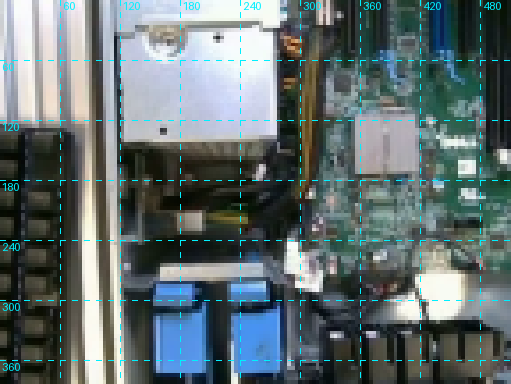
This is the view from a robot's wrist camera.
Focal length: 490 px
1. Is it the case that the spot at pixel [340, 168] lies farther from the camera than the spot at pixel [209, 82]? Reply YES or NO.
YES
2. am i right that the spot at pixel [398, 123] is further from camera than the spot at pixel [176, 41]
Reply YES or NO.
YES
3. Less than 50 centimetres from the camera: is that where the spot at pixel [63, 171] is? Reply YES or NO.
YES
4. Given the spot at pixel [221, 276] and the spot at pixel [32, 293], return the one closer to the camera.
the spot at pixel [221, 276]
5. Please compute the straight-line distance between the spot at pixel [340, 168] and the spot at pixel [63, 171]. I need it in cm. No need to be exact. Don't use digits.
twenty centimetres
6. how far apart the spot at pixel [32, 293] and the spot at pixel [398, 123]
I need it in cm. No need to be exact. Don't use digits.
twenty-eight centimetres
